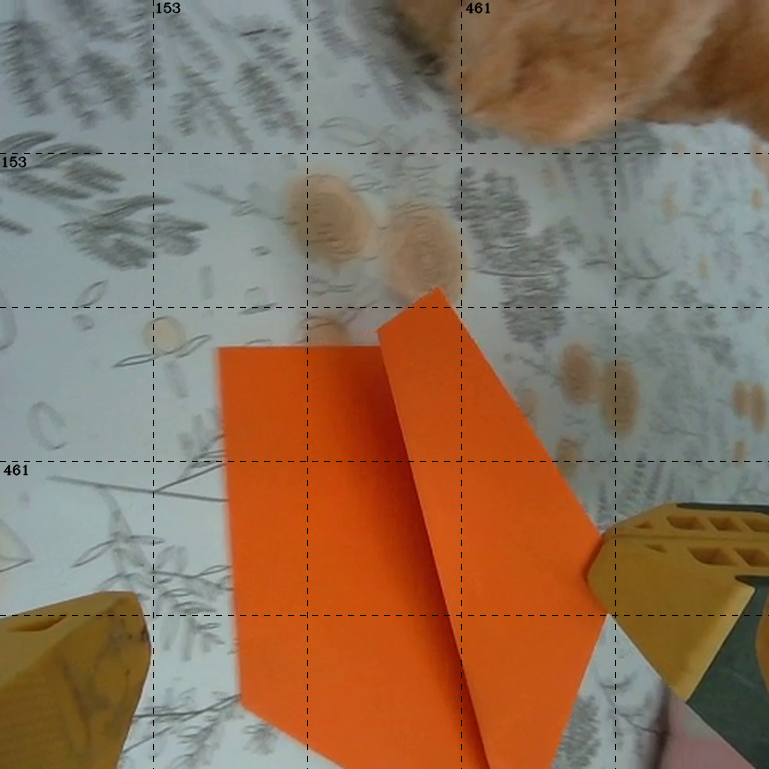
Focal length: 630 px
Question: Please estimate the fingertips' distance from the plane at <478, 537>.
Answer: 0.084 m

